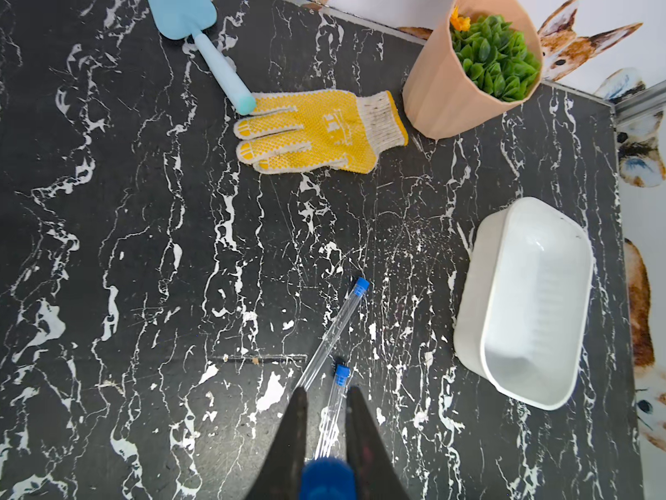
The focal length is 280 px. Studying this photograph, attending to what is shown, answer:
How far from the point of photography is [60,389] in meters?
0.27

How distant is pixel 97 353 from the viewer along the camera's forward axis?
282mm

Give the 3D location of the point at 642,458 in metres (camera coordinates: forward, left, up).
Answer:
(0.499, -0.533, -0.335)

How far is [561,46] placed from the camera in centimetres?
47.9

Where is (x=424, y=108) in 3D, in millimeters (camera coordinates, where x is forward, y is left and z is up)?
(369, -121, 176)

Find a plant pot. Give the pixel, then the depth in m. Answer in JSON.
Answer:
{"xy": [442, 95], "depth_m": 0.333}

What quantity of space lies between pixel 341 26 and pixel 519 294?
467 millimetres

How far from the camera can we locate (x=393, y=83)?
0.42 meters

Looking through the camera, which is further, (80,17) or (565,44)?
(565,44)

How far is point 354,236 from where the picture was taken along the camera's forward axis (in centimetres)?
37.6

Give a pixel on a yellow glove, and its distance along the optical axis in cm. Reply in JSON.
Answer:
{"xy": [316, 130], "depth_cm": 36.0}

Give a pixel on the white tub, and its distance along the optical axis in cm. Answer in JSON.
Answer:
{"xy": [470, 298], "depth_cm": 38.8}

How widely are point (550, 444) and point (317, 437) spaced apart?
1.230ft

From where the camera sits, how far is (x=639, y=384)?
0.56m

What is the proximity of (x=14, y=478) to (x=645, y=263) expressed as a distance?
3.245ft

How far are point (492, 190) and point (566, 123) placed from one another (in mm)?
228

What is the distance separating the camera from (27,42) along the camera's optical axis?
0.935 feet

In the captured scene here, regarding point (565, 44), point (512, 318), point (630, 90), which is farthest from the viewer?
point (630, 90)

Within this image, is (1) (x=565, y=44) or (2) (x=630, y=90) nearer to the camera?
(1) (x=565, y=44)

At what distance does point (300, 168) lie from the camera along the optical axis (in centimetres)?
35.4

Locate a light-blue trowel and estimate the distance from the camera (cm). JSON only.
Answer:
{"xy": [214, 56], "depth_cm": 32.2}
